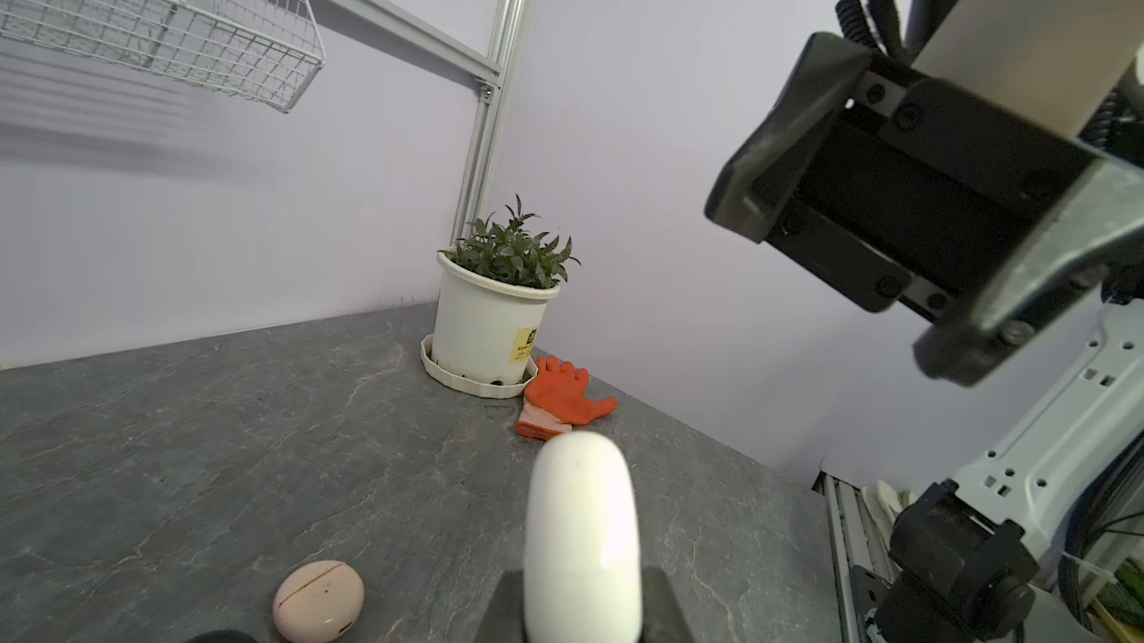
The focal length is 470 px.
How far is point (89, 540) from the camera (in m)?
0.292
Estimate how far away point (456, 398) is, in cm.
57.9
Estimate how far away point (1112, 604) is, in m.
0.583
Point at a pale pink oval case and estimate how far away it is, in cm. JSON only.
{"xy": [318, 598], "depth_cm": 28.1}
